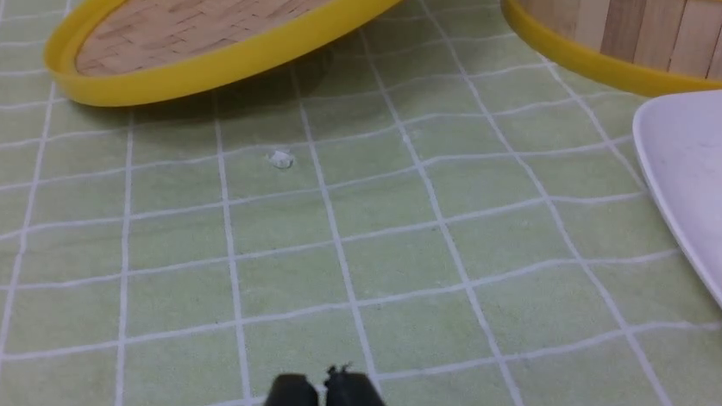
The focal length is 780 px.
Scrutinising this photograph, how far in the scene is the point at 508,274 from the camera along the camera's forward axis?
328mm

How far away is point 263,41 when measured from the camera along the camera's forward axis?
35.5cm

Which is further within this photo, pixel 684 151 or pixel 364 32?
pixel 364 32

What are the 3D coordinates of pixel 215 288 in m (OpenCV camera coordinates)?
(-0.062, 0.037, 0.328)

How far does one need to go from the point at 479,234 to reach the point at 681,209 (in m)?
0.084

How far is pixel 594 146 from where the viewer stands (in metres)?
0.393

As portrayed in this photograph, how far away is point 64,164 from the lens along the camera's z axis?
40.1 centimetres

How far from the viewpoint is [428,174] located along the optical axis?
382mm

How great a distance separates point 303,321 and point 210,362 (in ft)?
0.133

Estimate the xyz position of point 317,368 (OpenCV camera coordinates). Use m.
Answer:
(-0.016, 0.063, 0.294)

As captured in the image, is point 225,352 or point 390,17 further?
point 390,17

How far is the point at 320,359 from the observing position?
297 millimetres

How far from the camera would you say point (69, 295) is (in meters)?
0.327

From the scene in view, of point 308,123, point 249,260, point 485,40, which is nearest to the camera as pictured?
point 249,260

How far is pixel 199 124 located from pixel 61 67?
0.091m

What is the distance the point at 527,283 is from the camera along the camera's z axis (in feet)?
1.061

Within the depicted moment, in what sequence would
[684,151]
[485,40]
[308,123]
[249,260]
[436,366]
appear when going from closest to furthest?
[436,366], [249,260], [684,151], [308,123], [485,40]

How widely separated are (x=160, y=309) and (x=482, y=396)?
0.444ft

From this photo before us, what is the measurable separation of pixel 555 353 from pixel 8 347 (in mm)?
215

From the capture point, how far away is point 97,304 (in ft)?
1.057

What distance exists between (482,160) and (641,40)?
0.106 meters

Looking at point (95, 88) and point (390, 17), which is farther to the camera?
point (390, 17)

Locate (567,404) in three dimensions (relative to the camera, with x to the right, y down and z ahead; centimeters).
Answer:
(7.2, 7.1, 27.8)
